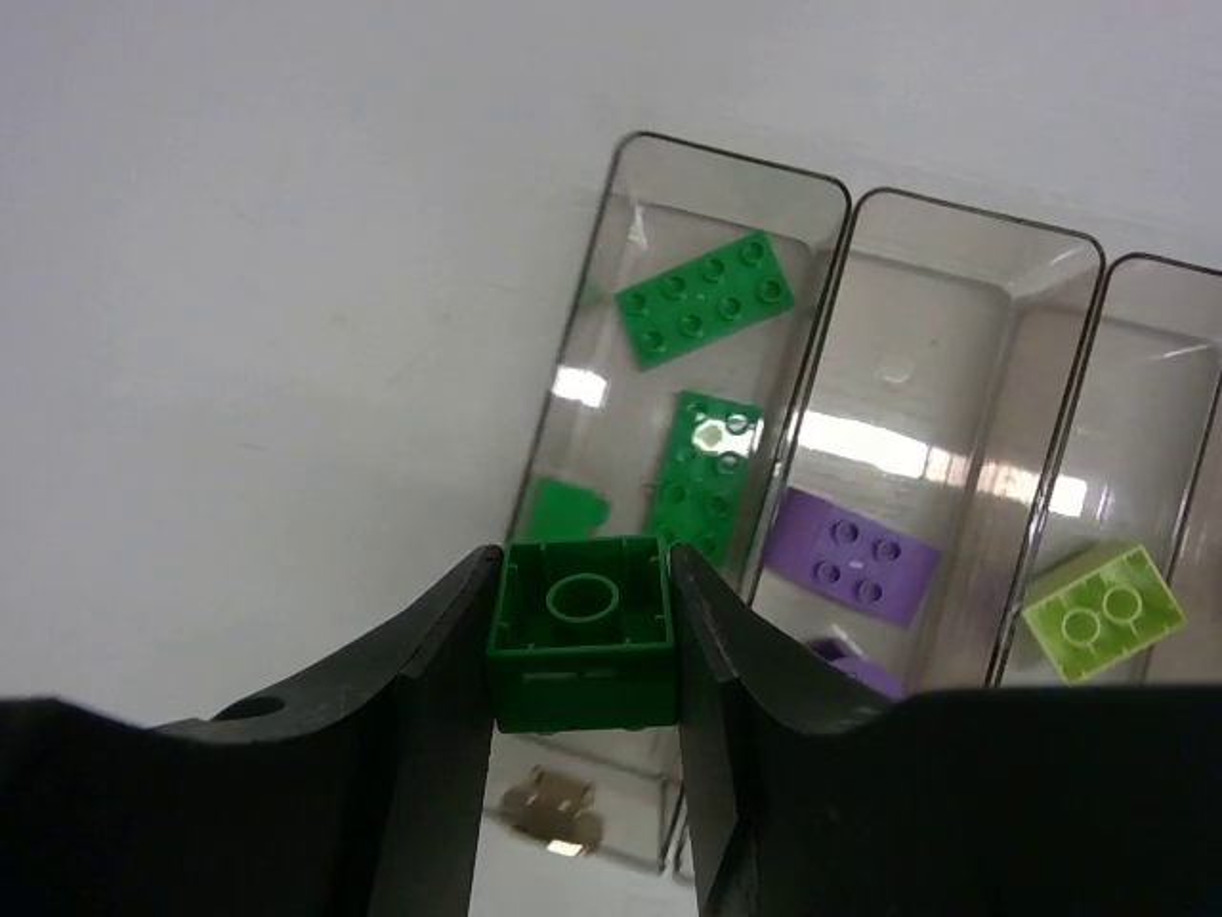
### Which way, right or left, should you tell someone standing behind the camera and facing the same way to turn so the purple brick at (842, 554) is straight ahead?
right

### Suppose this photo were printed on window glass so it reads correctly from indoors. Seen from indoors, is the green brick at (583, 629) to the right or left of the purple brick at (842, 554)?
left

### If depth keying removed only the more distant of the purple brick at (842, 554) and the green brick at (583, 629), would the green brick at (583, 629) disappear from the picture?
no

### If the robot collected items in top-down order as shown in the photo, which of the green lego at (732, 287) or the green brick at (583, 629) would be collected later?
the green brick

